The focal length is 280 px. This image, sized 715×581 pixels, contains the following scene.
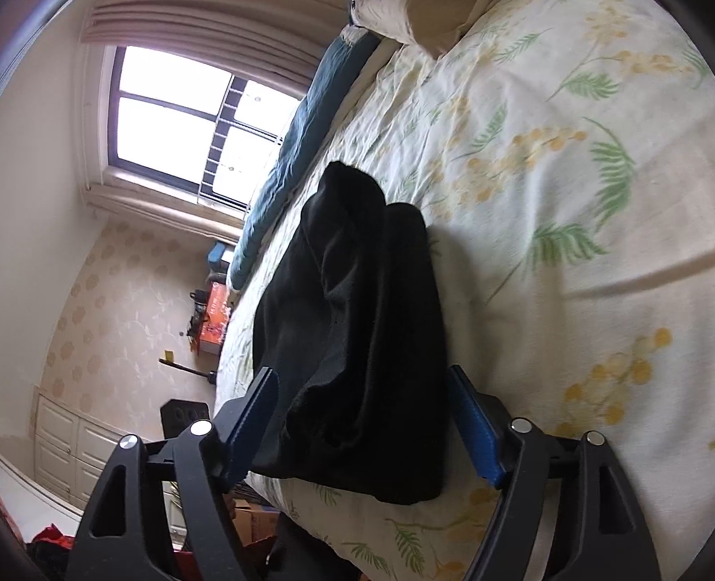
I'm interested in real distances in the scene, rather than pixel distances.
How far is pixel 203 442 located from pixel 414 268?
0.122 metres

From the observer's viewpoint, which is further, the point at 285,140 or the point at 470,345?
the point at 285,140

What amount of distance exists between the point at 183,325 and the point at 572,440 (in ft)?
8.861

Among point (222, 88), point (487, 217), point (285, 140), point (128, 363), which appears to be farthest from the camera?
point (128, 363)

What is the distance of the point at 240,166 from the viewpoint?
187.0 centimetres

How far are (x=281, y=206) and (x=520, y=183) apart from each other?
3.060 ft

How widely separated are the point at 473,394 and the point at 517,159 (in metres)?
0.122

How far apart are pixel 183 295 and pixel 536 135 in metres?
2.777

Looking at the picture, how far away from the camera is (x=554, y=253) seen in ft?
0.302

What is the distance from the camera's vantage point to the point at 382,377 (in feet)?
0.388

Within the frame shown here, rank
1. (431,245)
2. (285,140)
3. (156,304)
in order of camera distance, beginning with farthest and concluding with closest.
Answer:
(156,304), (285,140), (431,245)

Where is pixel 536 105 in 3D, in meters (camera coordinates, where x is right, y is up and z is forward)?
(0.104, 0.111, 0.113)

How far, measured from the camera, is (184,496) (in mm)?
43

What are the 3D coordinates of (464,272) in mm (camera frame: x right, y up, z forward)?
(56, 10, 139)

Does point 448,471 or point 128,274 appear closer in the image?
point 448,471

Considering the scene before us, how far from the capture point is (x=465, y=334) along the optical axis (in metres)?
0.127

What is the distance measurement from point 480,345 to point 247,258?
1.225 meters

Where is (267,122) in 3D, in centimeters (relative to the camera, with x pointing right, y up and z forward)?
(-60.6, 113.2, 157.0)

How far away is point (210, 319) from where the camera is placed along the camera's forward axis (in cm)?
203.2

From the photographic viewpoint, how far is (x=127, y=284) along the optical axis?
1988 mm

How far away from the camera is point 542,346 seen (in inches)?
3.42

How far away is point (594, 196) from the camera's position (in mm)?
78
